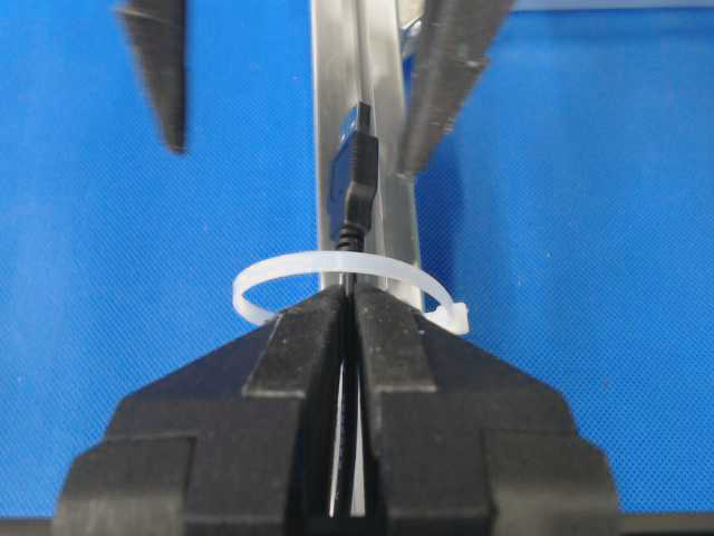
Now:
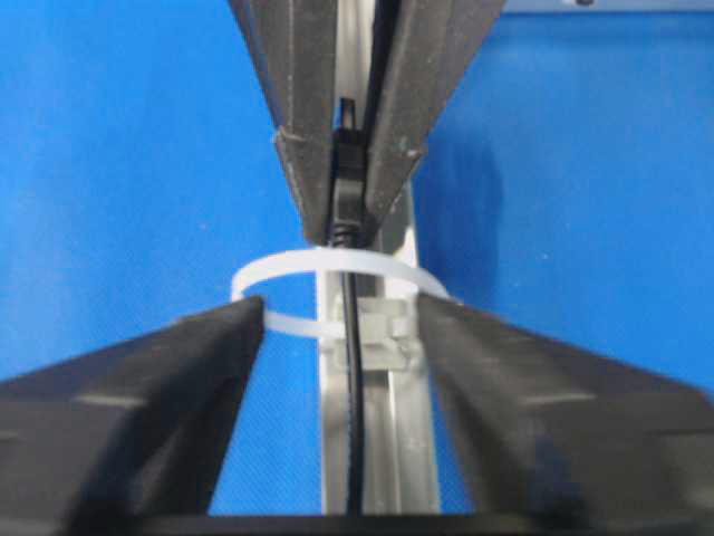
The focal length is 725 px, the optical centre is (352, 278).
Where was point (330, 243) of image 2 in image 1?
[335, 245]
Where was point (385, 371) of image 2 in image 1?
hidden
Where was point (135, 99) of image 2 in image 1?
[135, 100]
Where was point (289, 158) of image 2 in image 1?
moved
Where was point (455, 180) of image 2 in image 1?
[457, 179]
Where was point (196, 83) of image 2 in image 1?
[197, 83]
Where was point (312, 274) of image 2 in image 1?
[316, 274]
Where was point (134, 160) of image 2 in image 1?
[135, 161]
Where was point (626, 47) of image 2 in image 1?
[627, 45]
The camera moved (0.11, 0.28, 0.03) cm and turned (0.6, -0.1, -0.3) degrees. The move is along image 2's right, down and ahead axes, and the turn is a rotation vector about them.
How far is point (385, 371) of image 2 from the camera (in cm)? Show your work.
Same point in image 1: hidden, so can't triangulate
Depth: about 19.3 cm
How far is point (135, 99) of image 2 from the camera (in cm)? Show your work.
Same point in image 1: (135, 100)
Lens distortion: small
Without the rotation = (135, 100) rotated by (-0.6, 0.1, 0.3) degrees = (138, 107)
Parallax in y = 107 - 99 = 8 px, too small to triangulate
Depth: about 26.3 cm
